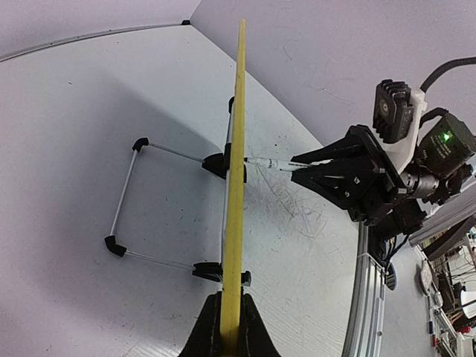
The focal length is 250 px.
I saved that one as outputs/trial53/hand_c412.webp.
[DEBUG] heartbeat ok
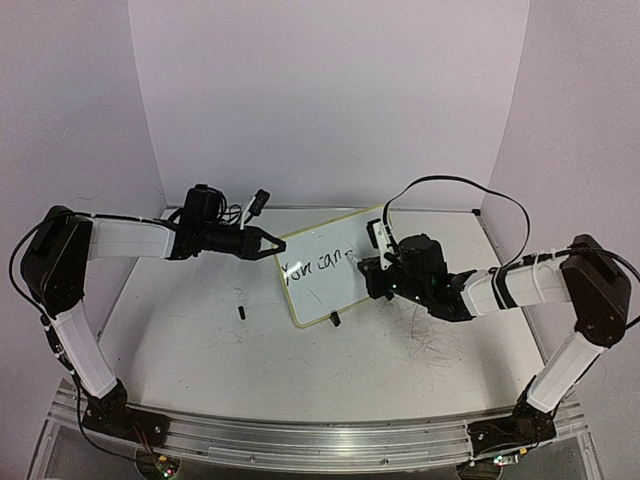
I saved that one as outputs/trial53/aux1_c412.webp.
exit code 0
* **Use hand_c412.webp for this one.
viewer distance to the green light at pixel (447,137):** 19.5 cm
